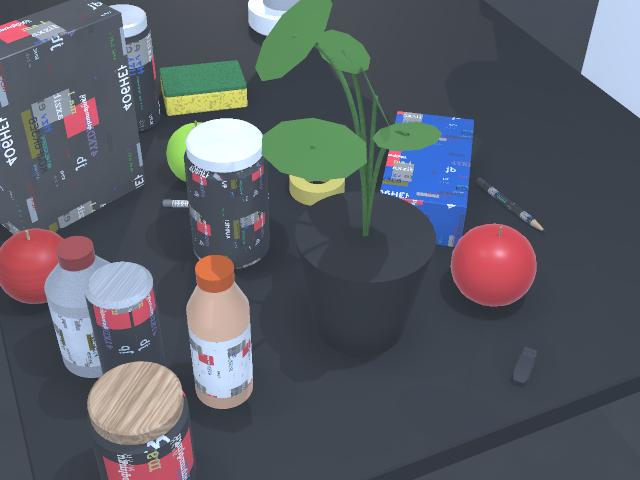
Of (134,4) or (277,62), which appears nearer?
(277,62)

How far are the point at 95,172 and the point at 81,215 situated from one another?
0.169ft

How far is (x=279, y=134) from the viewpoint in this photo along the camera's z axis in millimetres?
594

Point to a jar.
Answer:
(141, 424)

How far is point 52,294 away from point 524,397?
417mm

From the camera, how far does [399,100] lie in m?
1.13

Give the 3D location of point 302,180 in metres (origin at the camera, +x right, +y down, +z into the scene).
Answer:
(-0.020, -0.067, 0.957)

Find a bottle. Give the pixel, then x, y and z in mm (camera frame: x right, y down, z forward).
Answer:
(220, 335), at (-79, 76, 675)

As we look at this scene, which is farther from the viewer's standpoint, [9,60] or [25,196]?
[25,196]

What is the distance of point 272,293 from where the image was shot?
845 millimetres

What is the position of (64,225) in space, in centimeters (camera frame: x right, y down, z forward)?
(-27.5, -1.6, 91.4)

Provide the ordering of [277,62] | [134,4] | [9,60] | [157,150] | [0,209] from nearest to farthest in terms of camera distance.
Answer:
[277,62], [9,60], [0,209], [157,150], [134,4]

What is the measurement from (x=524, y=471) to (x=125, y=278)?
1080 millimetres

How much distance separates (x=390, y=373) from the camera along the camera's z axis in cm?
77.0

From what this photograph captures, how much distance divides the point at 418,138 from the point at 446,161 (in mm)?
307

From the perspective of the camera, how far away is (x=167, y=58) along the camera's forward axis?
1202mm

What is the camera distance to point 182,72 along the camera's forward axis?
110.6cm

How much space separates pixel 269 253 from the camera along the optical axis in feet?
2.92

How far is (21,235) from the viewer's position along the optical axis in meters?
0.80
